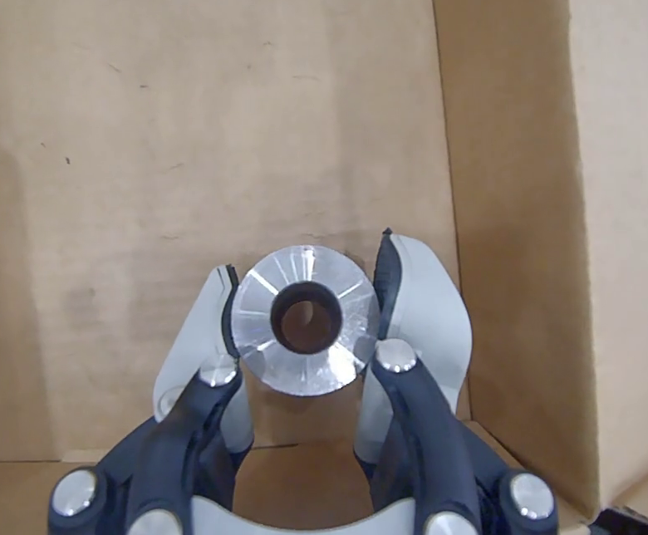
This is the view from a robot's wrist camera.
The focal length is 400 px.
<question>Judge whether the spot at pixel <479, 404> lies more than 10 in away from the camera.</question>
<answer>No</answer>
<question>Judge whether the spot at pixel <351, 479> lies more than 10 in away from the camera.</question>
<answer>No</answer>
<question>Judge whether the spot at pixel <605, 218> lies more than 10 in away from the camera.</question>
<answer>No</answer>
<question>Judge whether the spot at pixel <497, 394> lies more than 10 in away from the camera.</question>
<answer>No</answer>
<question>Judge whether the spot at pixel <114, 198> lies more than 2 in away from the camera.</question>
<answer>Yes</answer>
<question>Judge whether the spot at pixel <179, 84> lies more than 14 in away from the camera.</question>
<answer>No</answer>
